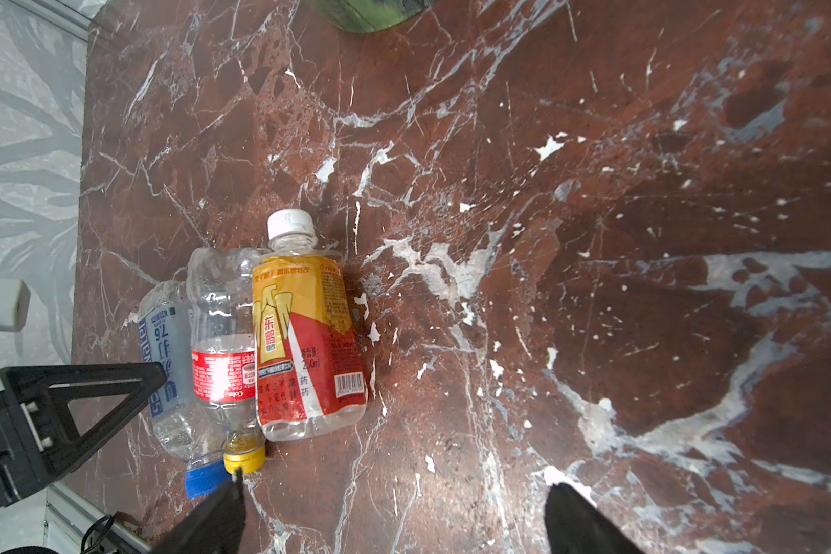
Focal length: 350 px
Would telling the robot to swing its gripper rightward in the camera frame send it away from it or toward it, with respect to the yellow cap seen at (247, 461)?
away from it

A card covers exactly one half of the image, right or left. Which half must it be if the yellow cap seen at (247, 461) is hidden?
left

